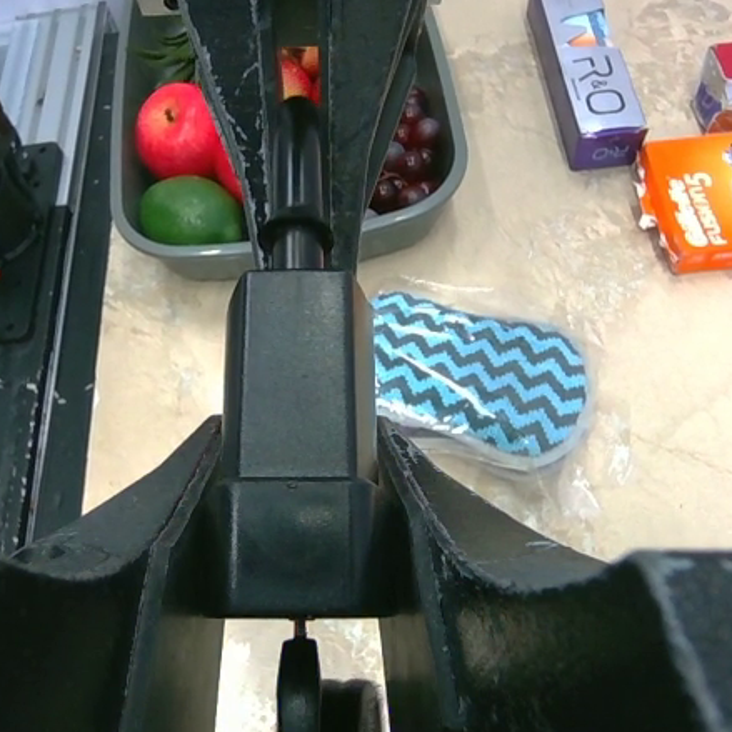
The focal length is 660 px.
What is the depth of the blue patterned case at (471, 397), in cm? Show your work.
Physical span ≈ 7.6 cm
Endpoints: (461, 441), (491, 319)
Span in the image = √((491 - 461)² + (441 - 319)²) = 126 px
Distance from the camera = focal length × physical span / span in the image = 660 × 7.6 / 126 = 39.8 cm
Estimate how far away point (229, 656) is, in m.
0.378
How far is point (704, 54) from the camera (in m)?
0.538
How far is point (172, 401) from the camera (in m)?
0.459
